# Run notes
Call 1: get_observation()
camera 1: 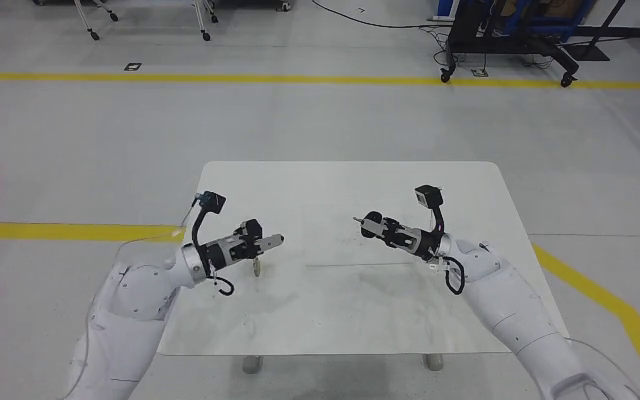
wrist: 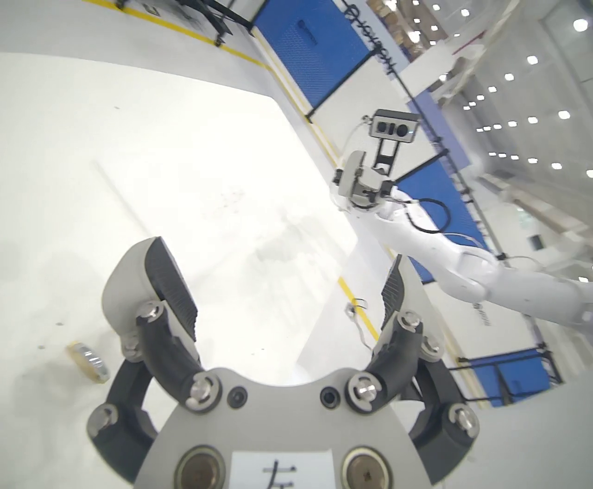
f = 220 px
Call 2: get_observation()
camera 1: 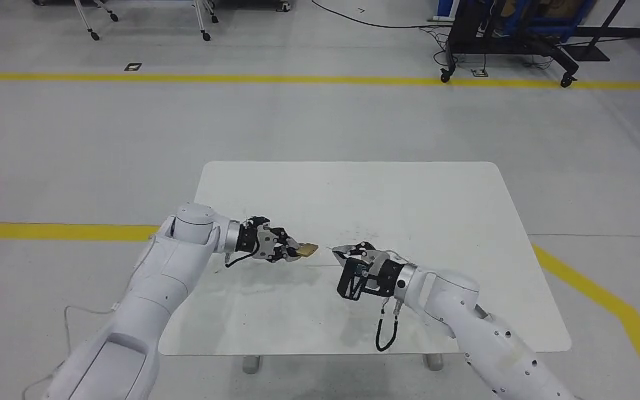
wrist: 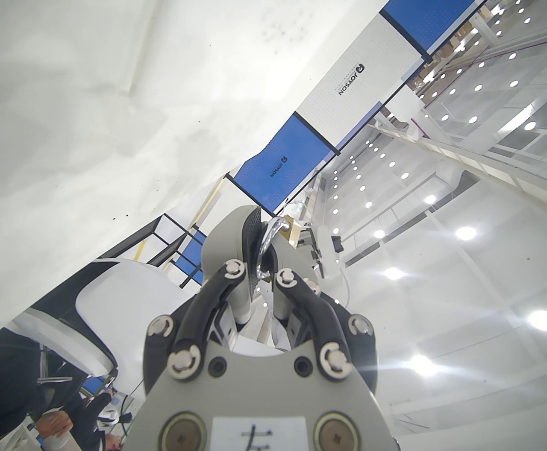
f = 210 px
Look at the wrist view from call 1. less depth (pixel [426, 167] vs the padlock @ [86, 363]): padlock @ [86, 363]
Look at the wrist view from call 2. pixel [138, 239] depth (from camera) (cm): 216.4
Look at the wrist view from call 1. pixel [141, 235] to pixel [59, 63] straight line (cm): 27.3
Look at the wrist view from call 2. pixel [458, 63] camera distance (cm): 573.9
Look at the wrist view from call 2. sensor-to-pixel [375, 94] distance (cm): 256.8
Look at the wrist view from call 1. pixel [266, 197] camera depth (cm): 50.1
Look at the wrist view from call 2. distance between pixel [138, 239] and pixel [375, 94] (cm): 339.2
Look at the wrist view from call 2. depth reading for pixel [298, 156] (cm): 330.4
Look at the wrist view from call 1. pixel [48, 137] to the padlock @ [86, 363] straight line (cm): 25.8
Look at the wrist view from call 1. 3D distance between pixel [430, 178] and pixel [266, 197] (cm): 312.8
